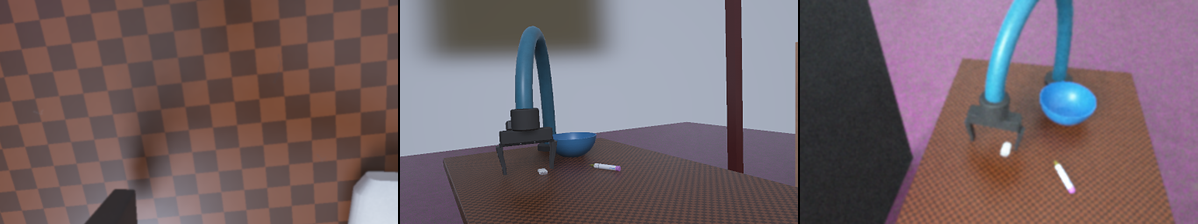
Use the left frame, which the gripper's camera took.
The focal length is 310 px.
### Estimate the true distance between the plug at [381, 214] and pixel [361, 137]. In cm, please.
Somewhere around 2.7 cm.

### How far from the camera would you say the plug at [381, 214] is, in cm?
Maybe 10.5 cm.

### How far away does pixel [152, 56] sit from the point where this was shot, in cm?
The camera is 10.5 cm from pixel [152, 56].

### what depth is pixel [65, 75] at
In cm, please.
Depth: 11.0 cm.

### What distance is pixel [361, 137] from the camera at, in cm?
Estimated at 10.7 cm.

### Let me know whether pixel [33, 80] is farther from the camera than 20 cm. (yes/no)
No.

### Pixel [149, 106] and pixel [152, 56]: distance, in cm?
Roughly 1.8 cm.

